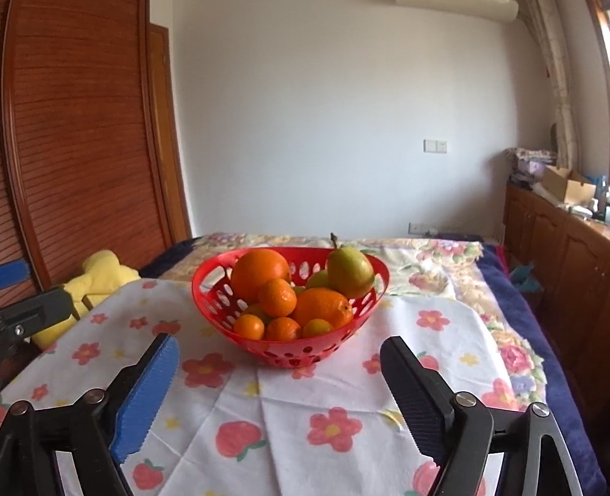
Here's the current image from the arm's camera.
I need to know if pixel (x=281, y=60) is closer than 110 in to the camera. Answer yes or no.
yes
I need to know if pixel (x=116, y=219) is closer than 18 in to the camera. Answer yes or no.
no
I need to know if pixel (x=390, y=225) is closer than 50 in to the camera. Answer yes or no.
no
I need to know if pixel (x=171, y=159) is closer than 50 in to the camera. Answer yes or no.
no
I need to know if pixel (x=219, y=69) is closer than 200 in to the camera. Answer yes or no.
yes
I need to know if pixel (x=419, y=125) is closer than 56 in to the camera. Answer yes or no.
no
